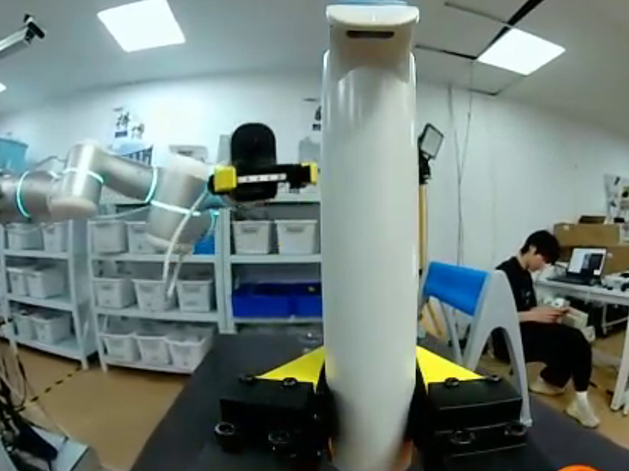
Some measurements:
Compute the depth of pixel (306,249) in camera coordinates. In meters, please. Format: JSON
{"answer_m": 2.26}
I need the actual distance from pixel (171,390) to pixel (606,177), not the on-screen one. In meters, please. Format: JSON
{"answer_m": 5.35}
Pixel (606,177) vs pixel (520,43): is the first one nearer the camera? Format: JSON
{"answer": false}
